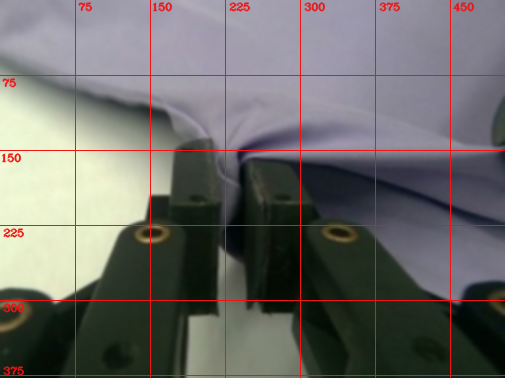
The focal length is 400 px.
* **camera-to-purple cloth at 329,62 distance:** 15.5 cm
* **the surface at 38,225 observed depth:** 13.0 cm
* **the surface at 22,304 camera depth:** 5.7 cm
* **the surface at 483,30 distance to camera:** 15.9 cm
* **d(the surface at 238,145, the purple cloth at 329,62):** 6.4 cm
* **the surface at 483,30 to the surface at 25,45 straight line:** 18.8 cm
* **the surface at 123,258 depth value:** 6.6 cm
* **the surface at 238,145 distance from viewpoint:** 11.1 cm
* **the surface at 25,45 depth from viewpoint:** 17.3 cm
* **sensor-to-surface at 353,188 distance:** 12.0 cm
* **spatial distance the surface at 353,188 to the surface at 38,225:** 10.3 cm
